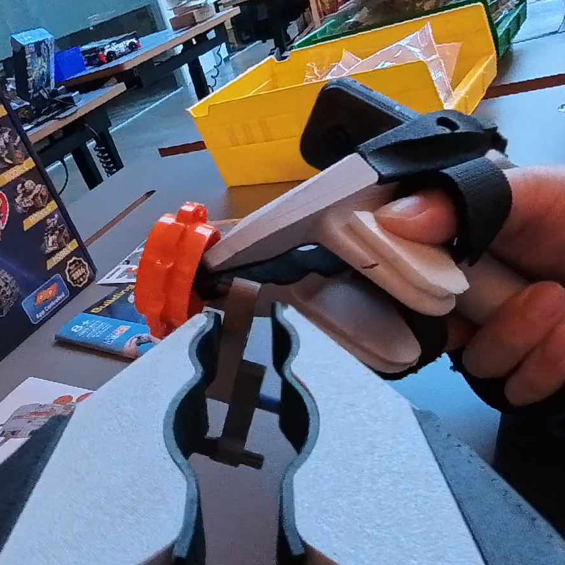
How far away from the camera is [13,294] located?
1.518ft

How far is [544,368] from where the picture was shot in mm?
185

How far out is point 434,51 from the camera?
0.585 meters

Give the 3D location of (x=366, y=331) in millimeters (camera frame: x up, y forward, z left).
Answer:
(-19, 179, -28)

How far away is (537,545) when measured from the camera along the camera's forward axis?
0.068m

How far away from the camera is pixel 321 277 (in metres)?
0.191

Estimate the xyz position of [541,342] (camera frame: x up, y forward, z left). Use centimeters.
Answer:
(-2.3, 18.7, -9.0)

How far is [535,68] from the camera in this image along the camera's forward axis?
2.491ft

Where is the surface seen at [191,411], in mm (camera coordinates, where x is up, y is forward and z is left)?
(-26, 98, 18)

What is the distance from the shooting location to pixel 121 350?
0.400 meters

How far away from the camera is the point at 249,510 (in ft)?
0.805

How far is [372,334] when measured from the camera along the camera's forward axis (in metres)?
0.179
